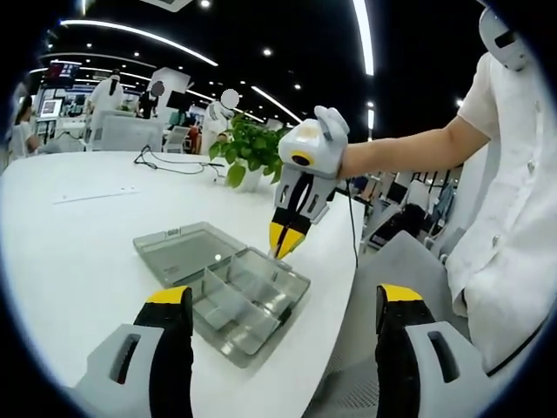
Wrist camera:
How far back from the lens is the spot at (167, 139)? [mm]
About 2327 millimetres from the camera.
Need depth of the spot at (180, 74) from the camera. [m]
Estimated at 3.671 metres.
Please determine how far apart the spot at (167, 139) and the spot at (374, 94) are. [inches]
About 161.0 inches, straight-line.
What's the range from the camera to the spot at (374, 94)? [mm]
Estimated at 3033 millimetres.
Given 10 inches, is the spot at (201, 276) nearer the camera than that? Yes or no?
yes
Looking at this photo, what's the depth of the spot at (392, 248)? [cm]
37.4 centimetres, roughly.
